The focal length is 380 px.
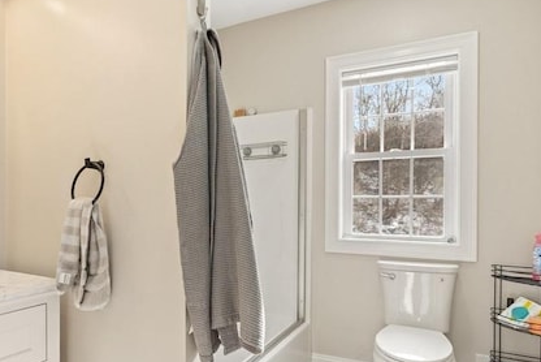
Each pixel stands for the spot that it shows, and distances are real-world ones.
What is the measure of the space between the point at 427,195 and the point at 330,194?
0.56 metres

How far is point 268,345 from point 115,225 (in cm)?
118

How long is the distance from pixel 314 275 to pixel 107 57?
6.08 ft

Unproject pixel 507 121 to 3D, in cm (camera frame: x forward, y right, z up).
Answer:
(225, 125, 30)

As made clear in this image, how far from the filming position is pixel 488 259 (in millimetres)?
2230

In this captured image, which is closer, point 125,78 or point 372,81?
point 125,78

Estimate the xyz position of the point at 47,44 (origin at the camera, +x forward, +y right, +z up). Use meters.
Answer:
(1.49, -0.89, 0.54)

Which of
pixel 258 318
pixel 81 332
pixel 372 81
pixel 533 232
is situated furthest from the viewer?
pixel 372 81

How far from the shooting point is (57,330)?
1.26 meters

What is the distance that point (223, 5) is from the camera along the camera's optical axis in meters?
2.69

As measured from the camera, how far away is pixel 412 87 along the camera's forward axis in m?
2.54

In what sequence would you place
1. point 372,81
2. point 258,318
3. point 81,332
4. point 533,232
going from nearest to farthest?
point 258,318 → point 81,332 → point 533,232 → point 372,81

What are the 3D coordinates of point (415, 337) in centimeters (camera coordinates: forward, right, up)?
(200, 74, -81)

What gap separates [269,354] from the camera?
1.93 metres

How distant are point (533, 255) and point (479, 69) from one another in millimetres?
1035

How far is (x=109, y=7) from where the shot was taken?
1.36 metres

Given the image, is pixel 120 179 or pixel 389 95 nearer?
pixel 120 179

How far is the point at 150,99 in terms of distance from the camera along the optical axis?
1272mm

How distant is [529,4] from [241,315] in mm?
2231

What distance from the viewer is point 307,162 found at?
8.68 ft

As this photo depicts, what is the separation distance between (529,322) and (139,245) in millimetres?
1898

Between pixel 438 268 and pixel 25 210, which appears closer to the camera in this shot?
pixel 25 210

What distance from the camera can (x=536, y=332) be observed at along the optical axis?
75.6 inches
